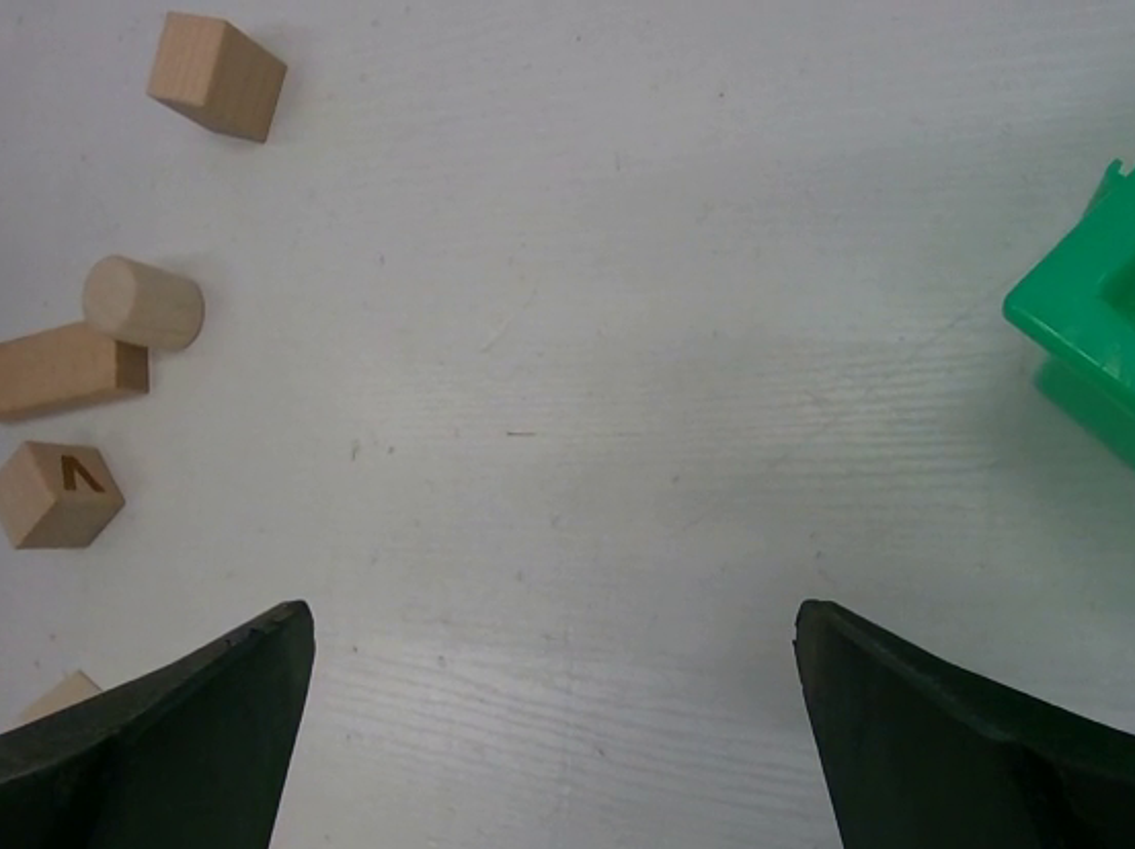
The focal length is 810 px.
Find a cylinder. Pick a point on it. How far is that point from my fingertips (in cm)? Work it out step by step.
Where the fingertips would meet: at (558, 602), depth ≈ 14.9 cm
Cylinder: at (146, 306), depth ≈ 29.0 cm
Ahead = object depth - fingertip depth = 29.0 - 14.9 = 14.1 cm
Right of the fingertips ≈ -15.0 cm
Down from the fingertips ≈ -9.0 cm
Straight-line distance = √(ahead² + right² + down²) = √(14.1² + (-15.0)² + (-9.0)²) = 22.5 cm
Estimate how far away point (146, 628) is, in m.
0.315
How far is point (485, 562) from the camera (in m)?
0.255
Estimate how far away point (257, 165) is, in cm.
30.2
